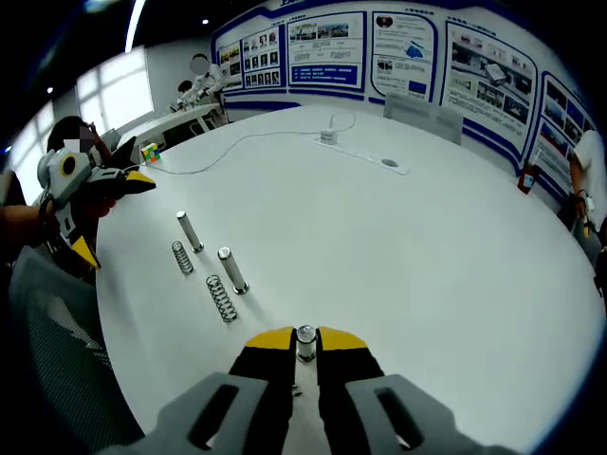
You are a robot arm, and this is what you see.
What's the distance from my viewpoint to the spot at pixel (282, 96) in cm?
244 cm
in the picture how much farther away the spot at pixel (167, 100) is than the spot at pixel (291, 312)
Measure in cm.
240 cm
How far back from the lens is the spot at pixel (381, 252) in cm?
22 cm
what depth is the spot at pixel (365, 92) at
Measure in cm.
170 cm
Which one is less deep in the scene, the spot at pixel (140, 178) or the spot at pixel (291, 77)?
the spot at pixel (140, 178)
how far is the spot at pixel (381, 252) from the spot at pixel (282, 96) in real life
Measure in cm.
306 cm
